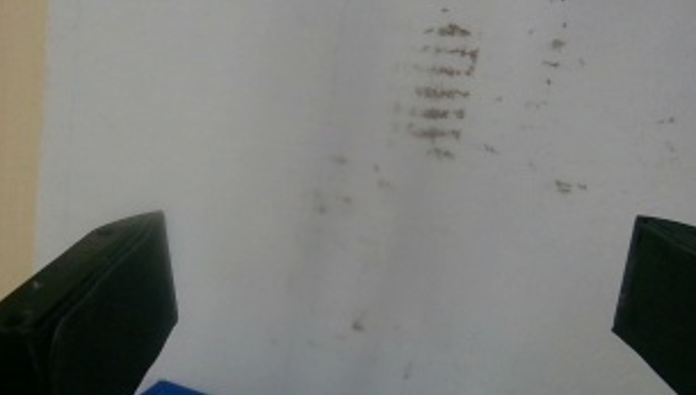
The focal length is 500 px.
Which of the point at (548,302) and the point at (249,336) is the camera farther from?
=> The point at (249,336)
When you look at this photo, can you tell me which of the two, the point at (562,49) or the point at (252,81), is positioned farther away from the camera that took it?
=> The point at (252,81)
So is the point at (548,53) further from the camera than 100 mm, would you say?
=> Yes
Distance of the point at (521,382) from the lens?
=> 286 mm
